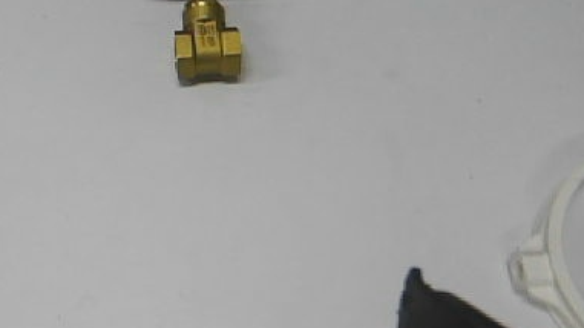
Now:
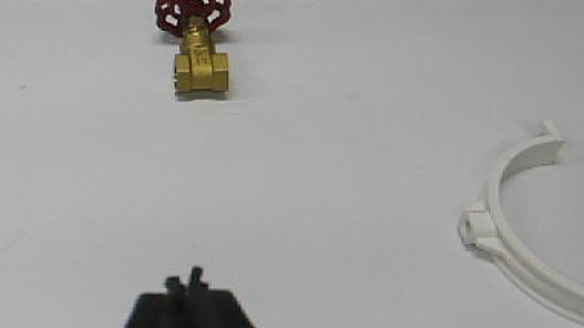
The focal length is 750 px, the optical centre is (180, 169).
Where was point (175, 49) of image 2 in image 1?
[177, 14]
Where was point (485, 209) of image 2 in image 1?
[543, 249]
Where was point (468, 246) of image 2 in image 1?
[518, 290]
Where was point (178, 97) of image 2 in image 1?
[181, 82]
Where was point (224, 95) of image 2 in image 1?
[237, 79]
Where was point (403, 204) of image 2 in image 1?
[445, 232]
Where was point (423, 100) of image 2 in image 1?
[480, 77]
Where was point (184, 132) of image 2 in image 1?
[188, 131]
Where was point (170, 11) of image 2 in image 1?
out of view
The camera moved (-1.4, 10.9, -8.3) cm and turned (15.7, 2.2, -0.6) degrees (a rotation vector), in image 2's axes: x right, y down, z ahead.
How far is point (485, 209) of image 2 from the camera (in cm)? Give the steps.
Match in image 1: (543, 249)
Lens distortion: small
Corrected for the turn = (543, 249) rotated by (-15.7, -2.2, 0.6) degrees = (530, 469)
Shift in y = 469 − 209 = 260 px
Pixels from centre = 469 − 169 = 300 px
Depth = (focal length × move down − pixels from centre × move ahead) ÷ shift = (750 × 10.9 − 300 × (-8.3)) ÷ 260 = (8175 − (-2490)) ÷ 260 = 10665 ÷ 260 = 41.0 cm
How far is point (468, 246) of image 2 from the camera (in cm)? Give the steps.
Match in image 1: (518, 290)
Lens distortion: small
Corrected for the turn = (518, 290) rotated by (-15.7, -2.2, 0.6) degrees = (509, 516)
Shift in y = 516 − 246 = 270 px
Pixels from centre = 516 − 169 = 347 px
Depth = (focal length × move down − pixels from centre × move ahead) ÷ shift = (750 × 10.9 − 347 × (-8.3)) ÷ 270 = (8175 − (-2880.1)) ÷ 270 = 11055.1 ÷ 270 = 40.9 cm
